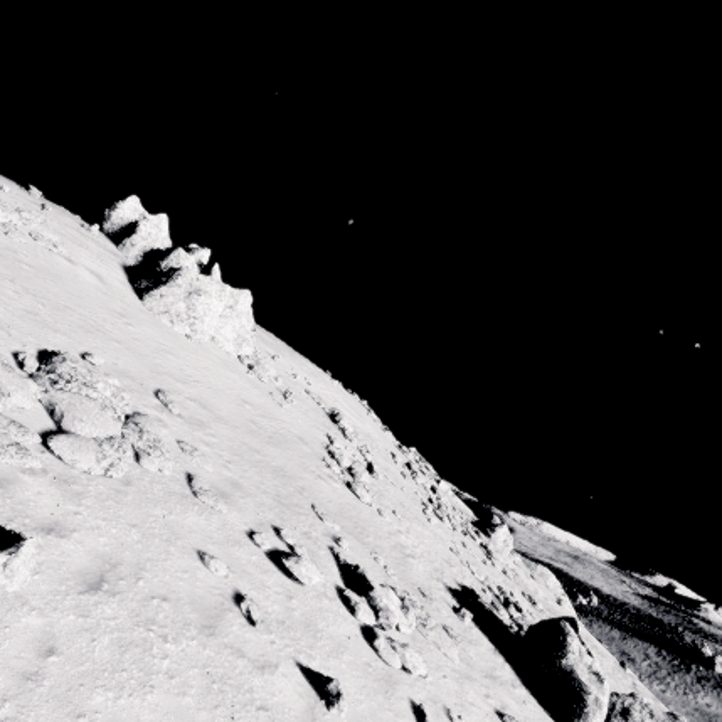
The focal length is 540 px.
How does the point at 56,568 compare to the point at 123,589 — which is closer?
the point at 56,568

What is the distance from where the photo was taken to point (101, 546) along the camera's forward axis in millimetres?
8599

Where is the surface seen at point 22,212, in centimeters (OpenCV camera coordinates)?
(-1283, -558, 1894)

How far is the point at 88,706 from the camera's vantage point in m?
6.28

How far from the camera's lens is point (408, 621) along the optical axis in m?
14.6

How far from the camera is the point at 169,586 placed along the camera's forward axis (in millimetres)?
9015

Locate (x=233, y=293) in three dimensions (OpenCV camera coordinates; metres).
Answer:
(-6.46, -3.34, 26.10)

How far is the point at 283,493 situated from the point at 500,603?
596 inches

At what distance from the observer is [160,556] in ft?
31.1

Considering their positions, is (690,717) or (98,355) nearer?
(98,355)

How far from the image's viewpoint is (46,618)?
22.3 feet

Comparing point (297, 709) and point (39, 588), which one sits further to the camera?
point (297, 709)

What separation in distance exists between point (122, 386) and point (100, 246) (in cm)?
1371

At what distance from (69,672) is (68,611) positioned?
0.90 meters

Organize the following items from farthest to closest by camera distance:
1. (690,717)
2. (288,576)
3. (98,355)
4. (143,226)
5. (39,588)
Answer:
1. (690,717)
2. (143,226)
3. (98,355)
4. (288,576)
5. (39,588)

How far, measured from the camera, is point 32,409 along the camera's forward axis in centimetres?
1024

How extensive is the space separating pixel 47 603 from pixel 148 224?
2269 cm

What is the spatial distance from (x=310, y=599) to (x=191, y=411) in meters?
6.62

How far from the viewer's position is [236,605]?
9987mm

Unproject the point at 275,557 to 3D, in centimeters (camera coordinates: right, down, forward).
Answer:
(-207, 457, 1255)

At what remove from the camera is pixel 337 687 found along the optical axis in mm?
9590

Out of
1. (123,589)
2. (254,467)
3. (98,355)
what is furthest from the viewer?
(254,467)

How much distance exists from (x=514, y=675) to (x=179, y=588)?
13.3 m
